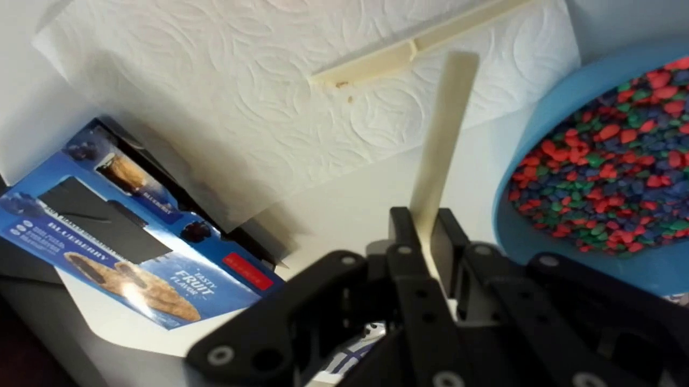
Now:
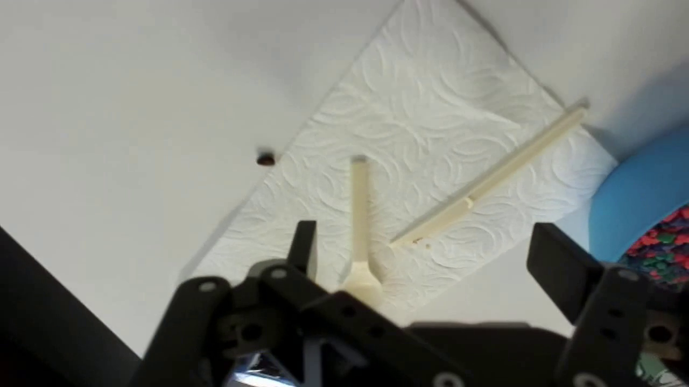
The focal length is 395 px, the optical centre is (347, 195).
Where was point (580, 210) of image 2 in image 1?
[521, 113]
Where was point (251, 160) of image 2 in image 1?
out of view
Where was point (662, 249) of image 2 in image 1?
[585, 174]
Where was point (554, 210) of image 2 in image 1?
[495, 103]
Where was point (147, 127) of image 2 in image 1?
out of view
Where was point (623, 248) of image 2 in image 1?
[555, 120]
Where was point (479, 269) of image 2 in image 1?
[395, 156]
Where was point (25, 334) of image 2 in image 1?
out of view
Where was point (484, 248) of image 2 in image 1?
[409, 128]
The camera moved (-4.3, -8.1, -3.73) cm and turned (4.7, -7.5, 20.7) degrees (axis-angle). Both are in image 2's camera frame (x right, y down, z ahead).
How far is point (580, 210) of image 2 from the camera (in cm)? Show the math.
In image 1: (521, 113)
Lens distortion: small
With the camera's turn undone = (521, 113) rotated by (-4.7, 7.5, -20.7) degrees = (544, 74)
Parallax in y = 74 - 210 = -136 px
Pixels from centre = 74 - 195 = -121 px
Depth = (focal length × move down - pixels from centre × move ahead) / parallax = (395 × (-8.1) - (-121) × (-3.73)) / (-136) = (-3199.5 - 451.33) / (-136) = -3650.83 / (-136) = 26.8 cm
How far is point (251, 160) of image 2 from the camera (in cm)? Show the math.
In image 1: out of view, so can't triangulate
Depth by eye ≈ 23.4 cm
